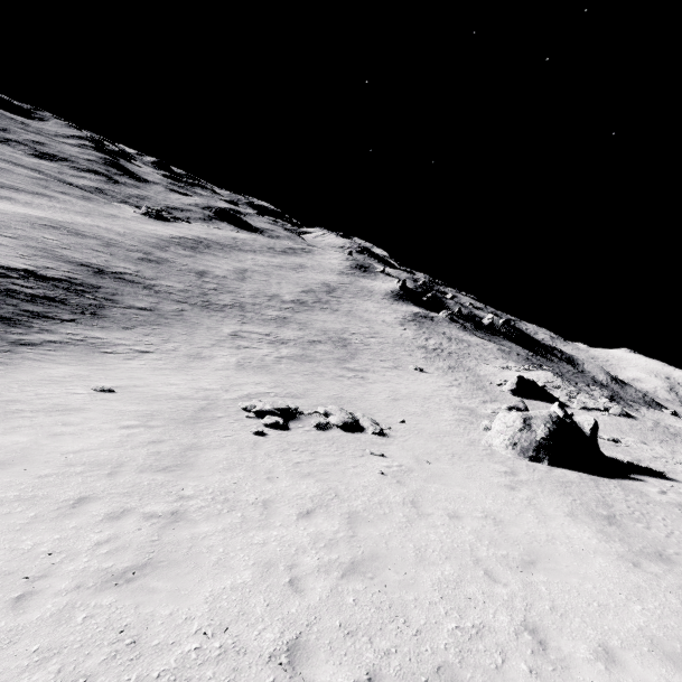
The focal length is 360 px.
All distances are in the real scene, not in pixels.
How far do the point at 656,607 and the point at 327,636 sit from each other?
6.86m

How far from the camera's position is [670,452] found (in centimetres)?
2640

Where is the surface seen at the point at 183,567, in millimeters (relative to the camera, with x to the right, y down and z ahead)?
(-2905, 4179, 6565)

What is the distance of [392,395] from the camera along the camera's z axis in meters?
26.2

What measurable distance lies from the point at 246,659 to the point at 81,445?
8.93 m

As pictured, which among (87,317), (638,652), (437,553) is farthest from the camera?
(87,317)

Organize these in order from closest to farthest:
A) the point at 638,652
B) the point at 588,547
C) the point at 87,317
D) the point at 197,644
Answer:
1. the point at 197,644
2. the point at 638,652
3. the point at 588,547
4. the point at 87,317

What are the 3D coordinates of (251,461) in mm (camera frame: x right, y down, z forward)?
(-2899, 3943, 11595)

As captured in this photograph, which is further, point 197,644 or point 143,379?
point 143,379

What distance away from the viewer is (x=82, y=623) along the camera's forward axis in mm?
5197

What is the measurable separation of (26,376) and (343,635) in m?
17.3

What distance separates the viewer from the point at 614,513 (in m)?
11.7

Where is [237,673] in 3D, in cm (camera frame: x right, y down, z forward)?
(-138, 446, 476)

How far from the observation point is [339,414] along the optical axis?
17.3 metres

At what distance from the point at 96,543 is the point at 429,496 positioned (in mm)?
8506

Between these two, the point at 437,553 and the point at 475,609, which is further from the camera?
the point at 437,553

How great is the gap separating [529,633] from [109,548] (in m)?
7.81

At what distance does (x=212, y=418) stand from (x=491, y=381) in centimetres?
3562

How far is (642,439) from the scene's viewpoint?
1143 inches

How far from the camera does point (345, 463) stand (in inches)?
498

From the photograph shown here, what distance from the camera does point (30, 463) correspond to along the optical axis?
945 cm

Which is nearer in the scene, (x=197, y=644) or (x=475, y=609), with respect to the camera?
(x=197, y=644)

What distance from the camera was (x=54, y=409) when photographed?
1316cm
